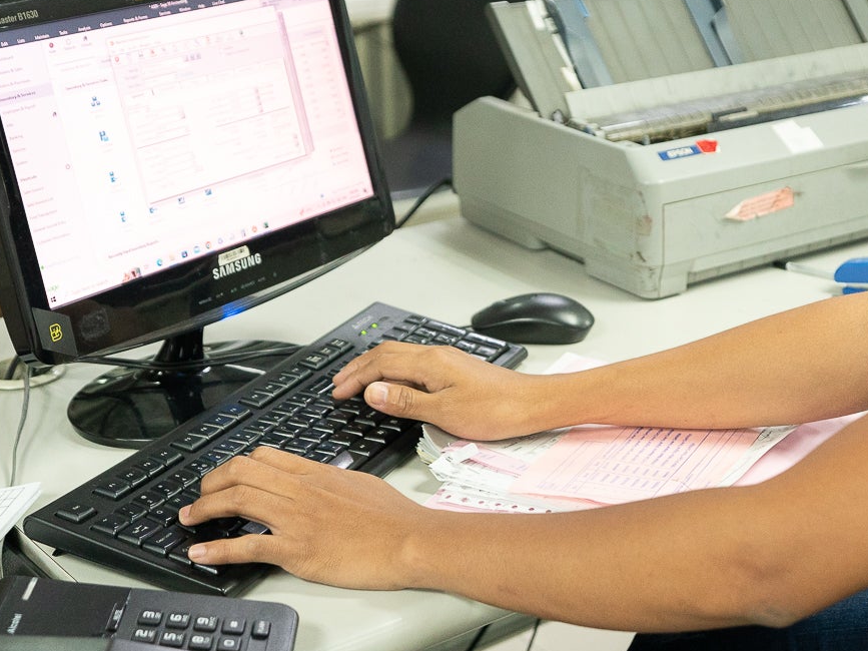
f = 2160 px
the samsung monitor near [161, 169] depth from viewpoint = 148 centimeters
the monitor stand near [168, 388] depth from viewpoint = 154 centimeters
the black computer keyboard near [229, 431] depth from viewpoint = 143 centimeters
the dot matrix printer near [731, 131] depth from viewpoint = 176 centimeters
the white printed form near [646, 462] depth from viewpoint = 142 centimeters
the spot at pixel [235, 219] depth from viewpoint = 153 centimeters
